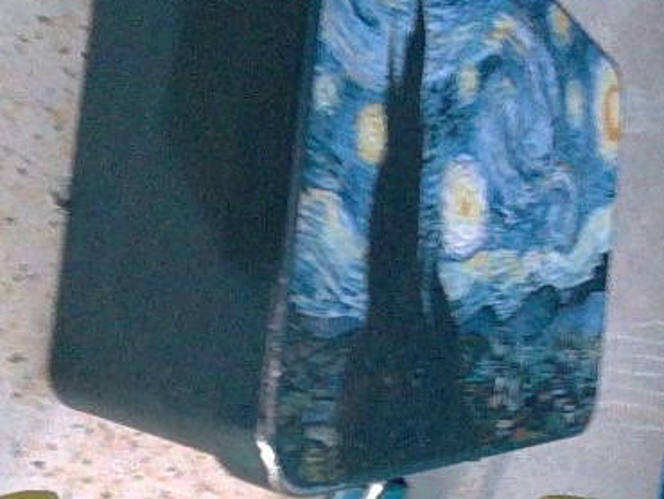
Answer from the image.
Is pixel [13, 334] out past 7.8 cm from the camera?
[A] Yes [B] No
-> [A] Yes
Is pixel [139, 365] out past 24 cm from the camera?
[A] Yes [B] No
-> [B] No
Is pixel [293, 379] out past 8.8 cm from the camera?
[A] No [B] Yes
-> [B] Yes
